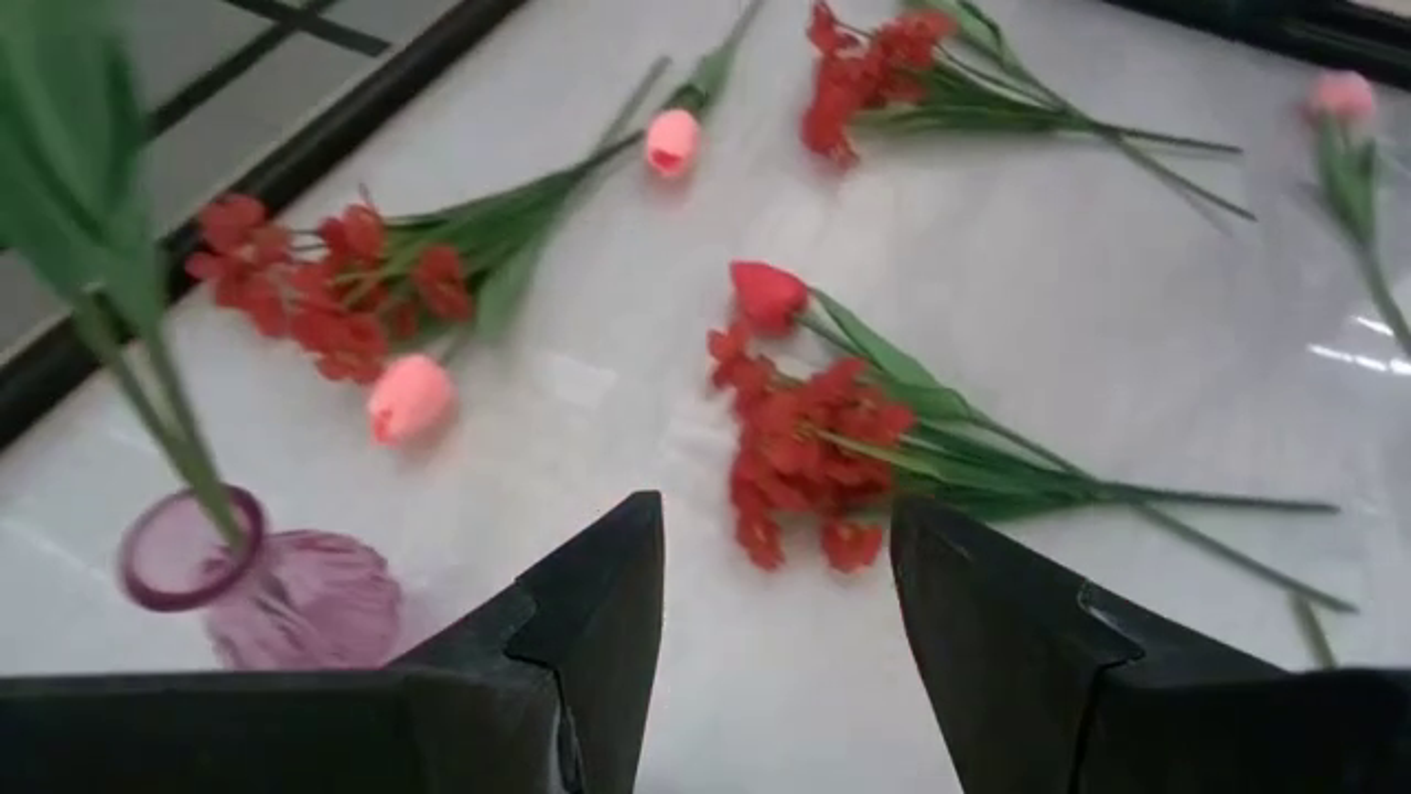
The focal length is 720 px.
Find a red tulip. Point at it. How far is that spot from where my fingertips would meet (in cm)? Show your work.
Where the fingertips would meet: at (779, 528), depth ≈ 11.0 cm
Red tulip: at (772, 290), depth ≈ 36.4 cm
Forward = object depth − fingertip depth = 36.4 − 11.0 = 25.4 cm
Right of the fingertips ≈ 2.0 cm
Down from the fingertips ≈ -7.7 cm
Total distance = √(forward² + right² + down²) = √(25.4² + 2.0² + (-7.7)²) = 26.6 cm
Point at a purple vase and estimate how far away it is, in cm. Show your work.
Location: (296, 594)
Opposite edges: (129, 531), (391, 647)
Apparent size = √((391 − 129)² + (647 − 531)²) = 287 px
Real size ≈ 9.5 cm
Depth = focal length × real size / apparent size = 720 × 9.5 / 287 = 23.8 cm
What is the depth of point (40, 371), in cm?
33.0
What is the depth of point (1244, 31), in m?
0.549
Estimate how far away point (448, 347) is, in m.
0.353
